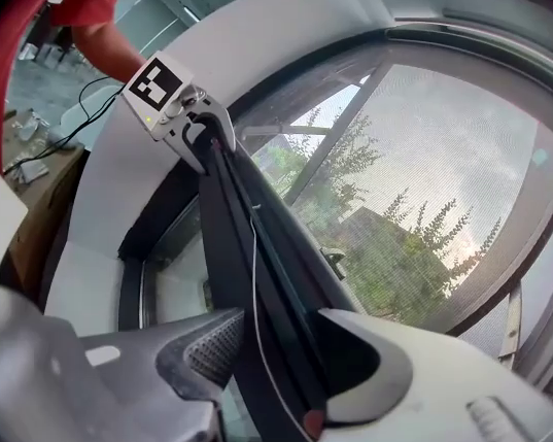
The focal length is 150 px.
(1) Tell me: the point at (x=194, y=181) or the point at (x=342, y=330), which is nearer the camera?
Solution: Closer: the point at (x=342, y=330)
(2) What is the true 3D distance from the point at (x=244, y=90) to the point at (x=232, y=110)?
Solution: ~6.9 cm
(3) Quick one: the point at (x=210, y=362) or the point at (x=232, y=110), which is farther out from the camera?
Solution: My answer is the point at (x=232, y=110).
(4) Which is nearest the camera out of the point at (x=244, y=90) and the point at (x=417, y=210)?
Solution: It's the point at (x=417, y=210).
